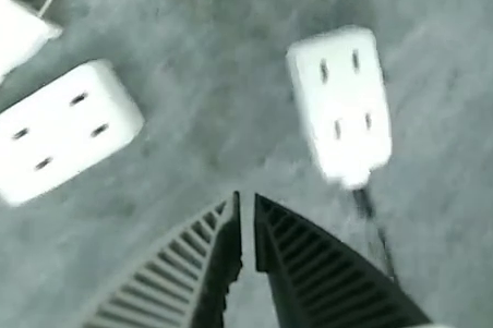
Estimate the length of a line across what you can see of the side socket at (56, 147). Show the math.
Physical size ≈ 3.1 cm
Edges: (26, 98), (73, 176)
Size in the image = √((73 - 26)² + (176 - 98)²) = 91 px
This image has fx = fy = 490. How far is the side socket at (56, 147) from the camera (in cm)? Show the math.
Depth = focal length · physical size / size in the image = 490 · 3.1 / 91 = 16.7 cm
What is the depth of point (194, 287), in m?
0.090
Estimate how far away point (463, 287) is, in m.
0.232
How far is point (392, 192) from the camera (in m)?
0.213
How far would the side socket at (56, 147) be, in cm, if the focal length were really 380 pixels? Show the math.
Depth = focal length · physical size / size in the image = 380 · 3.1 / 91 = 12.9 cm
